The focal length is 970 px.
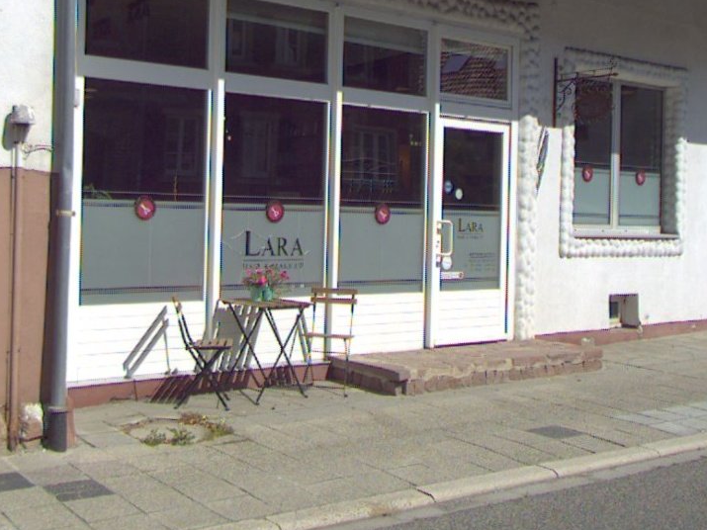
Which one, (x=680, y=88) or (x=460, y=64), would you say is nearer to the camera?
(x=680, y=88)

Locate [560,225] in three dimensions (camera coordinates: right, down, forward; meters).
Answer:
(2.17, -0.41, 10.64)

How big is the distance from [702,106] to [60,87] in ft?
30.2

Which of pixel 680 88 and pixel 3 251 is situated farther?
pixel 680 88

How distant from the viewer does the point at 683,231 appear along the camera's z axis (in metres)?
12.4

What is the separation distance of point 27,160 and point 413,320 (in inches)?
178

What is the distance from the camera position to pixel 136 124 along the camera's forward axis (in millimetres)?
18125

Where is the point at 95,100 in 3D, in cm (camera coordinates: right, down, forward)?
(-491, -299, 1788)

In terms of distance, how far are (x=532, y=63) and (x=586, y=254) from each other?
217 centimetres

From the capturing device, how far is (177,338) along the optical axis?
24.8ft

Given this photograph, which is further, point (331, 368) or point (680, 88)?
point (680, 88)

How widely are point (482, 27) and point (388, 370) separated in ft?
12.0

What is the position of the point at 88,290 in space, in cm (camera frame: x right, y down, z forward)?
(-197, 18, 707)

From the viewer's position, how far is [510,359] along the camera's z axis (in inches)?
350

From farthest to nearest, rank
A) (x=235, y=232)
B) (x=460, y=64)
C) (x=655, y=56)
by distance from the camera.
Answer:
(x=460, y=64) → (x=655, y=56) → (x=235, y=232)

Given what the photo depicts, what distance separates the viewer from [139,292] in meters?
7.37

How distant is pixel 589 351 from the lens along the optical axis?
966 centimetres

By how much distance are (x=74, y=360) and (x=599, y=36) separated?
697 centimetres

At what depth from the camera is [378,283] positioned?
888 cm

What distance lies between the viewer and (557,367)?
9.33 meters

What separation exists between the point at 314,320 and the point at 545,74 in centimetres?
385

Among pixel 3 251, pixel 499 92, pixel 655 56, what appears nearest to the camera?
pixel 3 251

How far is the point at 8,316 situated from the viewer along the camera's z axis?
5.57 meters
